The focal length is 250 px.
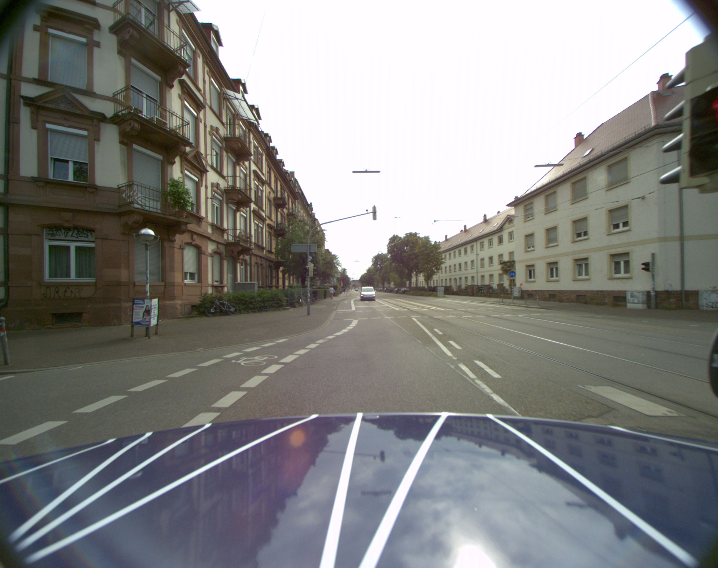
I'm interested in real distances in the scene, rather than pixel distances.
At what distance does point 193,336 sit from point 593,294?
24588 millimetres

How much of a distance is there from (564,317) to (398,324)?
884 cm

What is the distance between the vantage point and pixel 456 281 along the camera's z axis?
2245 inches

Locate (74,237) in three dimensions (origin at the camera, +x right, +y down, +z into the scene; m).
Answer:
(-10.94, -1.87, 9.64)

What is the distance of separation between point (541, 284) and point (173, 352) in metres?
27.3

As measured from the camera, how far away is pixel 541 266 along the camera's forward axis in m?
23.2

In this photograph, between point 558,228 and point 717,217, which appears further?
point 558,228

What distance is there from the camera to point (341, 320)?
44.2ft

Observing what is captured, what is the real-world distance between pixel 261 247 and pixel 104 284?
14363 mm

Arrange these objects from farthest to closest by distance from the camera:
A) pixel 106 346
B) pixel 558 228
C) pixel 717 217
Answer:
1. pixel 558 228
2. pixel 717 217
3. pixel 106 346

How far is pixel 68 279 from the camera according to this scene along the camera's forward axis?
31.8 ft

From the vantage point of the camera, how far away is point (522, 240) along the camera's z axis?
84.2 feet

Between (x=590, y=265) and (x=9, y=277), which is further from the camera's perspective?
(x=590, y=265)

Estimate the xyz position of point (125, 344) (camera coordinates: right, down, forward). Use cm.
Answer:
(-725, 176, 776)

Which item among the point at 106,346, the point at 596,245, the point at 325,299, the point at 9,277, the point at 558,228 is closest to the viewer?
the point at 106,346

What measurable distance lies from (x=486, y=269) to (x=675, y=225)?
2946cm

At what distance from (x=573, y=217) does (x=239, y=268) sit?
26.3 m

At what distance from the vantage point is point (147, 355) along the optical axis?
268 inches

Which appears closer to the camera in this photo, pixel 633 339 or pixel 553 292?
pixel 633 339

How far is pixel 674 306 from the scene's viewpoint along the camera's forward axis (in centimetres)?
1420

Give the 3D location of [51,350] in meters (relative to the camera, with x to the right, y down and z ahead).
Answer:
(-8.43, 1.75, 6.88)

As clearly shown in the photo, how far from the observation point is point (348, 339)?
838cm

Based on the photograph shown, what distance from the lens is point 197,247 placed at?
1383 centimetres
